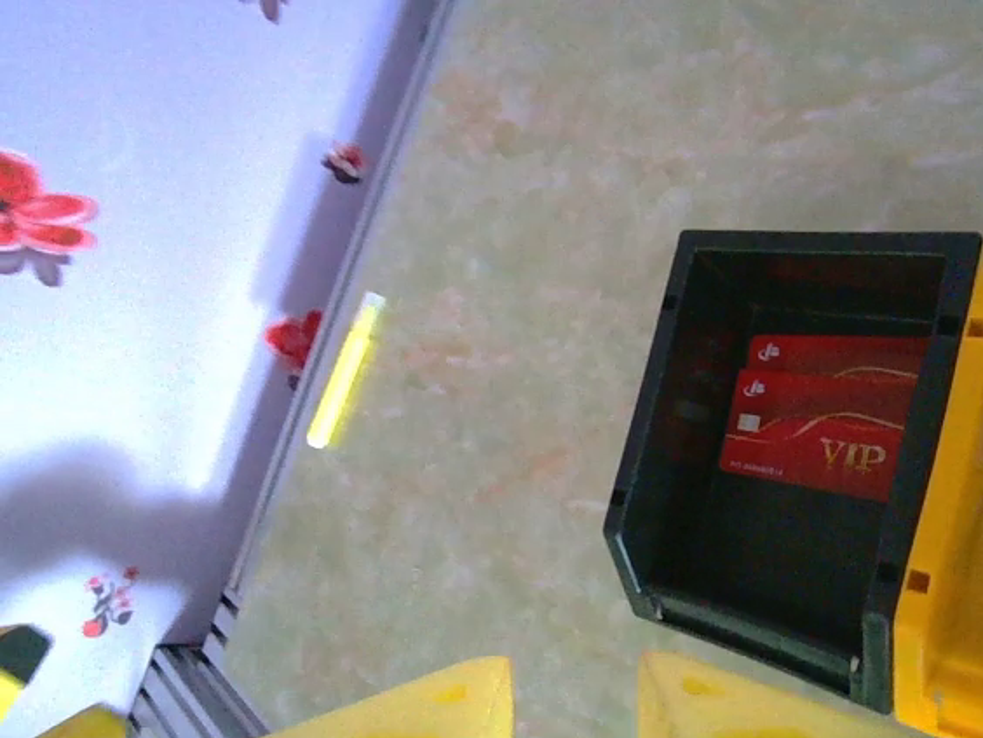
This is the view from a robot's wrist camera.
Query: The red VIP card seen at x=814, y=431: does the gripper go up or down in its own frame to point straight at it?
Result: Down.
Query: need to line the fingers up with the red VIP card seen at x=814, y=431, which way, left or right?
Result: Right.
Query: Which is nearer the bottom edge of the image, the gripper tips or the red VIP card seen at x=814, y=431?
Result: The gripper tips.
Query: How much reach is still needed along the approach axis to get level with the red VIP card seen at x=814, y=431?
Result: 8.9 in.
